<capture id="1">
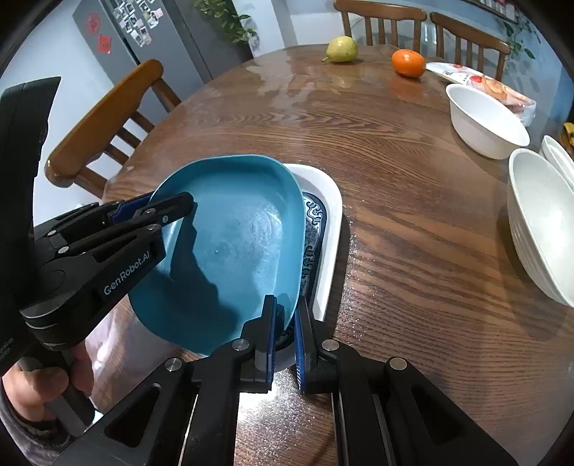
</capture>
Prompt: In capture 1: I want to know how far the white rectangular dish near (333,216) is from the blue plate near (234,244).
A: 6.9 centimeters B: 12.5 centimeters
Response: A

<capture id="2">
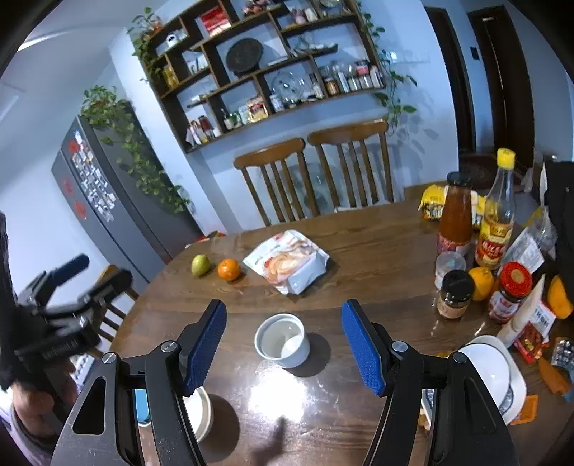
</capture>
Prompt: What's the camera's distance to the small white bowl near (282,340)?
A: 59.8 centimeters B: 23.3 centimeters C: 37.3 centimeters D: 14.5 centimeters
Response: C

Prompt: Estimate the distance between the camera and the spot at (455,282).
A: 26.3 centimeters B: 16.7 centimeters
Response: A

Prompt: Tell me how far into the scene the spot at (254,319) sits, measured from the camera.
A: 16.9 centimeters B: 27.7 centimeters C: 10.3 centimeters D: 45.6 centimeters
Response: D

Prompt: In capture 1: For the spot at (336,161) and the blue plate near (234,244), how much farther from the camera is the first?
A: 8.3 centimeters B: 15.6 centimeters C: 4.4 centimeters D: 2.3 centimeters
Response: C

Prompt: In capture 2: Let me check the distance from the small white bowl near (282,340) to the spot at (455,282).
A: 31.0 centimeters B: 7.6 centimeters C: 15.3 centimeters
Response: A

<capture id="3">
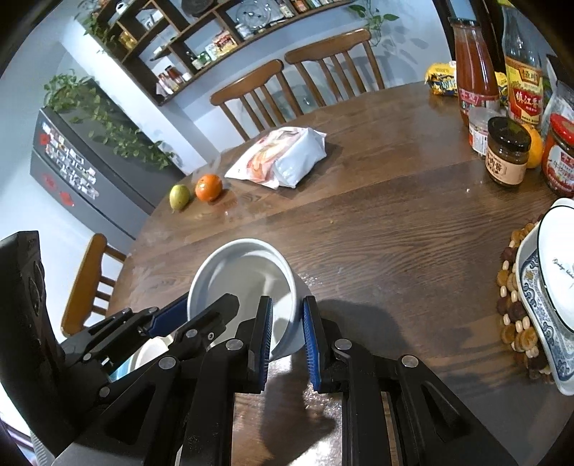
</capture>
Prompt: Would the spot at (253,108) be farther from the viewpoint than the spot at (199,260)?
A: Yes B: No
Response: A

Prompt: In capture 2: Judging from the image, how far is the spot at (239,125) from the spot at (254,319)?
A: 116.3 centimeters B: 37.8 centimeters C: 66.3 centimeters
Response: A

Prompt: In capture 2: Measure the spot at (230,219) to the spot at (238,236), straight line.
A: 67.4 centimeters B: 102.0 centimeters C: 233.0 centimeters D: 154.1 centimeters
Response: B

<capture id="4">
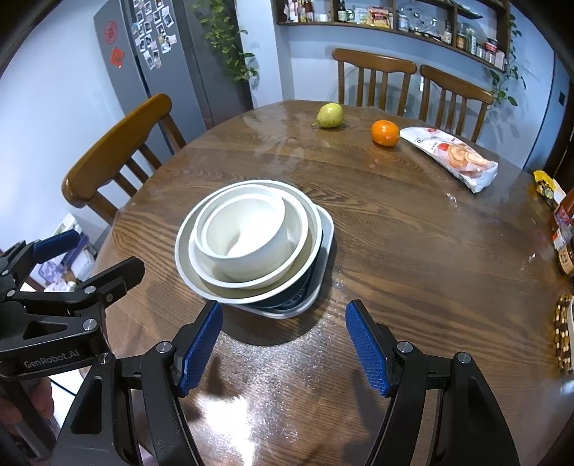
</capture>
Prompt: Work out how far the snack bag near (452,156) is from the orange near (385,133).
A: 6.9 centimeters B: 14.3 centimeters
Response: B

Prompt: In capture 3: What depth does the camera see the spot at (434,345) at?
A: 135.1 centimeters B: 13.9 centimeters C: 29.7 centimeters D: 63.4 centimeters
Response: B

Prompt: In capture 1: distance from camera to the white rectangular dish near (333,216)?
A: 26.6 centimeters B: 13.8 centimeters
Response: B

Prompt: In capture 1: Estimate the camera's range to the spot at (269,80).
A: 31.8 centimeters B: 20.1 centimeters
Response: A

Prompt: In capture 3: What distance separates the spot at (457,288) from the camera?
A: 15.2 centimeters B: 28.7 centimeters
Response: A

